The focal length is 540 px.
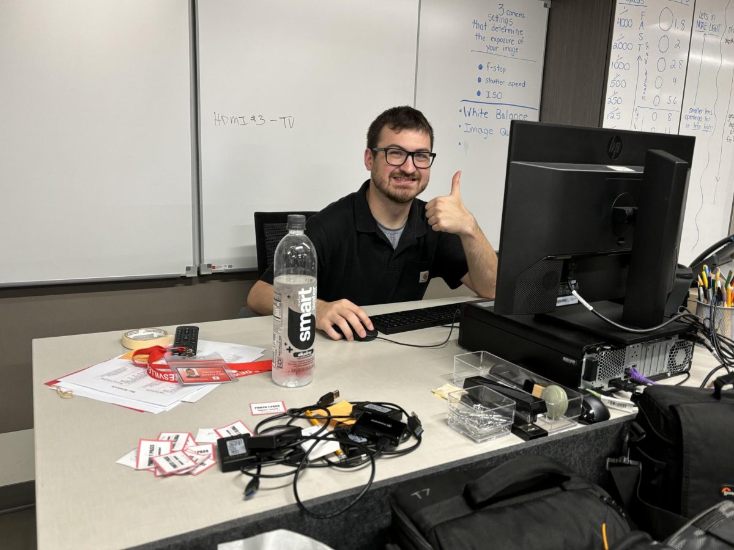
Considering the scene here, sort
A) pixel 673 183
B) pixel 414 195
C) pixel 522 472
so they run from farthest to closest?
pixel 414 195 > pixel 673 183 > pixel 522 472

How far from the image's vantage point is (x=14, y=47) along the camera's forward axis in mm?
1847

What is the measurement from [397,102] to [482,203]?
0.74m

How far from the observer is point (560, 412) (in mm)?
927

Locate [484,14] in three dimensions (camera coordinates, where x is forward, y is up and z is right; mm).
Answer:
(2738, 1317, 592)

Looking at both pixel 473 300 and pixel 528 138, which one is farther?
pixel 473 300

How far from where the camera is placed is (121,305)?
2.18 m

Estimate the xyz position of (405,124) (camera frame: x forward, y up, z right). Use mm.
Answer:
(1716, 475, 121)

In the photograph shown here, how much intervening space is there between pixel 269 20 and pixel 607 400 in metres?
1.96

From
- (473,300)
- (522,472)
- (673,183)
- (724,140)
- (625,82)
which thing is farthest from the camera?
(724,140)

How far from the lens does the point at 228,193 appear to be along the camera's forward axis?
227 centimetres

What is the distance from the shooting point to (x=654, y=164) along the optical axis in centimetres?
105

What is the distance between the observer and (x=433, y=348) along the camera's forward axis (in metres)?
1.28

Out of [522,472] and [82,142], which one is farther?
[82,142]

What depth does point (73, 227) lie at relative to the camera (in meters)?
2.03

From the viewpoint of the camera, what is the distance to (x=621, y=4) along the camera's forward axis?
9.14 ft

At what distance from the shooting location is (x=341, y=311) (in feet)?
4.24

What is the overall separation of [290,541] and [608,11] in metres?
3.03

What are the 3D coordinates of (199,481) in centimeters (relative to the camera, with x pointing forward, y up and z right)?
(72, -28, -22)

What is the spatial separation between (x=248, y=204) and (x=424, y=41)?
1.17m

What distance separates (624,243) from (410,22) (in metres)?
1.80

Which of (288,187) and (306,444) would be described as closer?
(306,444)

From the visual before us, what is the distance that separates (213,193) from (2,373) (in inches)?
40.9
